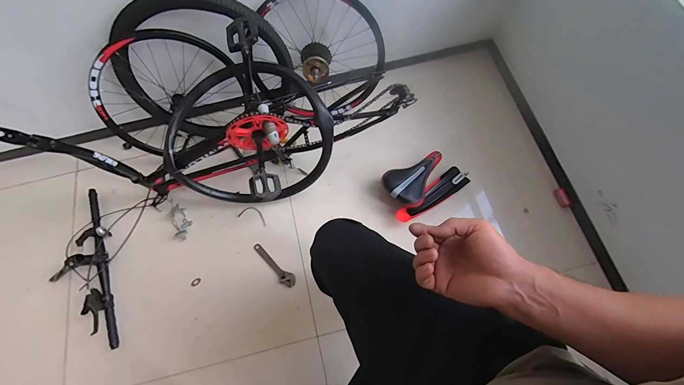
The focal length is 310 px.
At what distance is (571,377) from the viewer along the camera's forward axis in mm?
372

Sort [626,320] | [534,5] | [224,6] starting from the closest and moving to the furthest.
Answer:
[626,320], [224,6], [534,5]

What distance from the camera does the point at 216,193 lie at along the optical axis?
1056 millimetres

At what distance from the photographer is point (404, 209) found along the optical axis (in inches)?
40.93

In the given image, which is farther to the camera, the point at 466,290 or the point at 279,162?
the point at 279,162

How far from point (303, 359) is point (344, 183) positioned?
0.588 meters

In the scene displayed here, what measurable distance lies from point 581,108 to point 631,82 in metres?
0.159

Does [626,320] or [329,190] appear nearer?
[626,320]

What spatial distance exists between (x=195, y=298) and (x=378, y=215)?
2.215ft

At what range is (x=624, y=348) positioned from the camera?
0.983 ft

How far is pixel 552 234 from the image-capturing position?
103.2 cm

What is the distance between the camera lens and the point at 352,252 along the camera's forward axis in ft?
1.844

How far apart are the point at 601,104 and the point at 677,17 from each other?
1.251ft

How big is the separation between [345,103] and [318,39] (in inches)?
10.27

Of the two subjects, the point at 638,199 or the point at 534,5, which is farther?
the point at 534,5

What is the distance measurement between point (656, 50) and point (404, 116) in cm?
72.2

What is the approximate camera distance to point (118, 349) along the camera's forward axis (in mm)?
988

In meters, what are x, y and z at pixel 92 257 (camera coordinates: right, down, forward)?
(-0.845, 0.221, 1.052)

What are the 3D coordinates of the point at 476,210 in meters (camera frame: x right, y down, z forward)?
(0.950, 0.130, 2.196)

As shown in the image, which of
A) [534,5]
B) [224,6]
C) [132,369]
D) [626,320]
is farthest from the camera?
[534,5]

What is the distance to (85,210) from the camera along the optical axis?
1.121m

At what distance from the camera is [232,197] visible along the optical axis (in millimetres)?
1076

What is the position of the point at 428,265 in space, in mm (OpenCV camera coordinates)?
(106, 90, 380)
